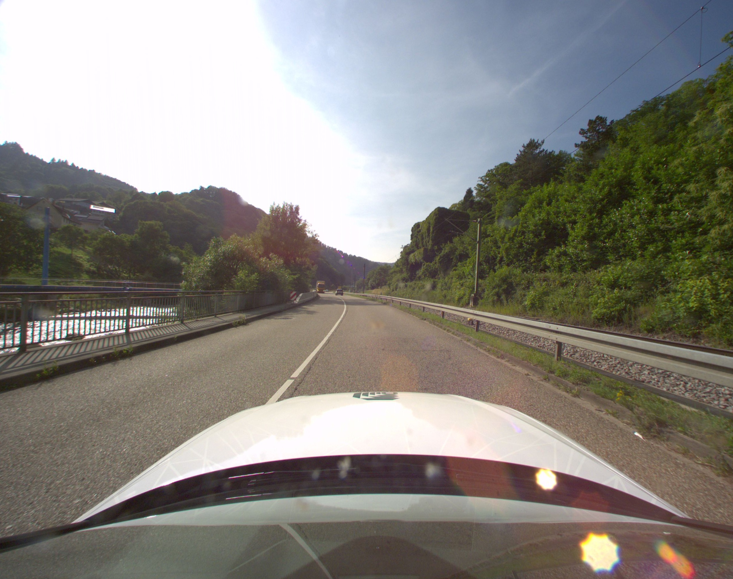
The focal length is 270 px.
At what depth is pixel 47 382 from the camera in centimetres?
453

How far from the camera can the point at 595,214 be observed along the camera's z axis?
16091 mm

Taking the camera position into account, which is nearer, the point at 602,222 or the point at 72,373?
the point at 72,373

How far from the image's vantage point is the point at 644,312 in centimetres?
997

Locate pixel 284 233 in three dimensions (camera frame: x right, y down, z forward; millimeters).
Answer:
(-13215, -8107, 41832)

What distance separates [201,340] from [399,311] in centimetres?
1307

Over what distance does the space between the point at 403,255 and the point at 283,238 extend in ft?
98.1

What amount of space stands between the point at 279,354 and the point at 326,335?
290cm

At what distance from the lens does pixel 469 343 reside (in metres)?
7.74

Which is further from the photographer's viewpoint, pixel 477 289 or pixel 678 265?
pixel 477 289

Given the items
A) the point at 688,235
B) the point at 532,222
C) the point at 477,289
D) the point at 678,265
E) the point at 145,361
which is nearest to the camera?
the point at 145,361

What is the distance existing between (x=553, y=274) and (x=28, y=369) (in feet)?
64.2

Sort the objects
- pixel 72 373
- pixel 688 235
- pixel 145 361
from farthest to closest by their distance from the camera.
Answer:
pixel 688 235
pixel 145 361
pixel 72 373

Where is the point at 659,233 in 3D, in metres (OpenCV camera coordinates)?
(13.45, -2.50, 12.82)

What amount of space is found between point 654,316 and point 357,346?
10.2 meters

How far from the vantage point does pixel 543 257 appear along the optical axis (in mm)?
19563

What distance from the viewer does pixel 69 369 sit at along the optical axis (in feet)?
16.7

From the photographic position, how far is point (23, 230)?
57086 millimetres

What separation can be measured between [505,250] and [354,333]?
707 inches

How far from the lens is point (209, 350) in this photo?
6.89 metres

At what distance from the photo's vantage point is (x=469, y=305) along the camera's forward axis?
24.0 meters

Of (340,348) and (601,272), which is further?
(601,272)

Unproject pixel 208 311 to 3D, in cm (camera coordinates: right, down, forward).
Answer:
(-732, 104, 1230)
